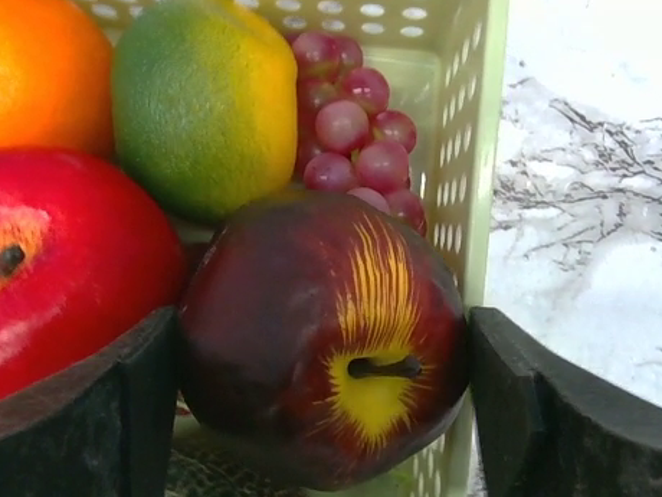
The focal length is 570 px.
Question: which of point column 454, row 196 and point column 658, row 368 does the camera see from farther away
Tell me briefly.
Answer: Point column 658, row 368 is deeper.

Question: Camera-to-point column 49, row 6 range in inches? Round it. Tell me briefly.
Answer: 7 inches, roughly.

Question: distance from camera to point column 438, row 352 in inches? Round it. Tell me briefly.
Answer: Around 5 inches.

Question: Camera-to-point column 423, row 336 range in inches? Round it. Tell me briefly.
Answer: That's 5 inches.

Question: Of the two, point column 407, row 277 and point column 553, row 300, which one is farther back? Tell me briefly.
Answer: It would be point column 553, row 300.

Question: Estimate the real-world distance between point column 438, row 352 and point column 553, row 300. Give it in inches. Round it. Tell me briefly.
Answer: That's roughly 5 inches.

